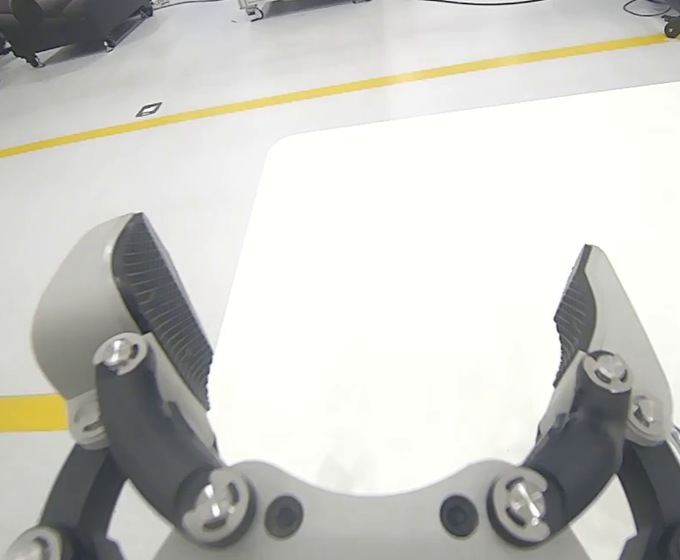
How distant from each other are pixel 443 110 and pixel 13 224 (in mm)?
1842

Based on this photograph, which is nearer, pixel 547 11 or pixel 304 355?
pixel 304 355

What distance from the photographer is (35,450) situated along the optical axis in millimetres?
1101

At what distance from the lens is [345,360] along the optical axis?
0.949ft

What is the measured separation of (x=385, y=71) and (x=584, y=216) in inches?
73.21

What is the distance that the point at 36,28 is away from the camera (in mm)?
2887

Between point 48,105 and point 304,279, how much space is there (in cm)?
307.0

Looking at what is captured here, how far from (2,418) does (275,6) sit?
291.8 centimetres

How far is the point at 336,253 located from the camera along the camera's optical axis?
13.63 inches

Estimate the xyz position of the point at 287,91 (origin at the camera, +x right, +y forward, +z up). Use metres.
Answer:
(-0.263, 1.961, 0.920)

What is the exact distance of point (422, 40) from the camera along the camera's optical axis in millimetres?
2033

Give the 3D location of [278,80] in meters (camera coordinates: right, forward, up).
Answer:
(-0.321, 2.053, 1.018)

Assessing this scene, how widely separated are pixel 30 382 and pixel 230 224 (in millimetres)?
715

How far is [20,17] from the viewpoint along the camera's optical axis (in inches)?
111.21

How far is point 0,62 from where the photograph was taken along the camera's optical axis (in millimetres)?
3541

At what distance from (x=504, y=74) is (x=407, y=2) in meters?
1.191

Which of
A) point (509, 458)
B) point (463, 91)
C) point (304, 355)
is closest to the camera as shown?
point (509, 458)

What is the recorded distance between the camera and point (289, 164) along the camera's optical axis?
0.433 metres

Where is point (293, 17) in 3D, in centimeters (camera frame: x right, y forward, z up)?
(-32.7, 261.6, 175.5)

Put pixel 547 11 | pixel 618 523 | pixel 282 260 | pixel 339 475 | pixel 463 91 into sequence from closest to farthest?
pixel 618 523 → pixel 339 475 → pixel 282 260 → pixel 463 91 → pixel 547 11

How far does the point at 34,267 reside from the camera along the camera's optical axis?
156.4 cm
